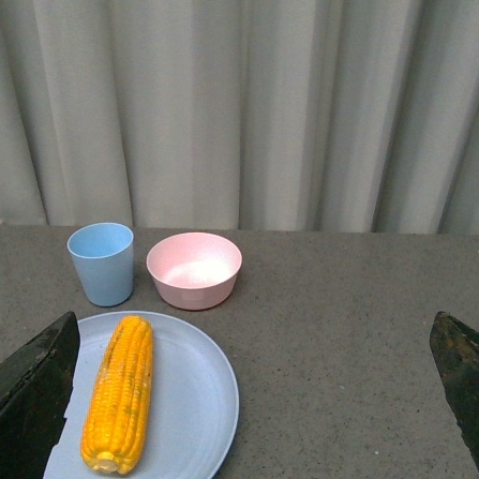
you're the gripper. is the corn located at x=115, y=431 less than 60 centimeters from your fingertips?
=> yes
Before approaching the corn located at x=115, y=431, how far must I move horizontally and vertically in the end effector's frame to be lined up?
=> 8.2 centimeters to the left, 22.9 centimeters down
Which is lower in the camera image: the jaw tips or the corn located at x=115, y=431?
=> the corn located at x=115, y=431
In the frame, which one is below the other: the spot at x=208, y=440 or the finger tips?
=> the spot at x=208, y=440
